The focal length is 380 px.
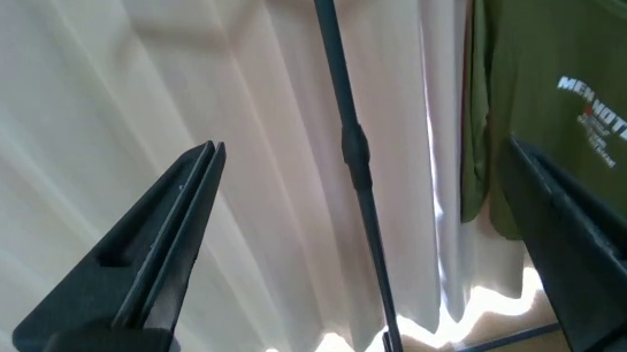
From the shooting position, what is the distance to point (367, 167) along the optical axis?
0.48 metres

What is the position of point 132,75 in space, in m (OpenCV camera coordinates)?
(-0.255, -0.143, 0.534)

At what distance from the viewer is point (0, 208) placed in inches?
23.06

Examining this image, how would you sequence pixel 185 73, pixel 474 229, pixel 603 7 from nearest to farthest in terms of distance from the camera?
1. pixel 603 7
2. pixel 185 73
3. pixel 474 229

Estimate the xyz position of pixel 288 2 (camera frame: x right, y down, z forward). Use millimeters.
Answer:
(-32, -223, 477)

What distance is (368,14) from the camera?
1.747ft

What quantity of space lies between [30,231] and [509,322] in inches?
44.77

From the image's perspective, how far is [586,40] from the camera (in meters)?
0.43

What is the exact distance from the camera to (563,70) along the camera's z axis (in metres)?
0.48

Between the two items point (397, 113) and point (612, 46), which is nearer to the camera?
point (612, 46)

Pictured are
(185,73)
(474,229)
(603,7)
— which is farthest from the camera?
(474,229)

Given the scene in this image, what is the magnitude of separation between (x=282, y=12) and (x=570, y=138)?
44.0 centimetres

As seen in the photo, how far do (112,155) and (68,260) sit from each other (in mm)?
227

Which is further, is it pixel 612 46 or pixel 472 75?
pixel 472 75

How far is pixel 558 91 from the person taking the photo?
1.628 feet

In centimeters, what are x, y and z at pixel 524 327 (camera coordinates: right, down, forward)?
(58.5, 42.1, 100.8)

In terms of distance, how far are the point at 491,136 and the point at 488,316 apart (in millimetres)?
653

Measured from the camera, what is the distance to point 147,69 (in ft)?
1.68

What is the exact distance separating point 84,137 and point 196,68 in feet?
0.65

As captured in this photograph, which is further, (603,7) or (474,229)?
(474,229)

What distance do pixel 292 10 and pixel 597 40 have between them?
0.37 meters

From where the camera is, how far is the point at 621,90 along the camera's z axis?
0.41 metres

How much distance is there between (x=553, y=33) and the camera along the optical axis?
0.46m
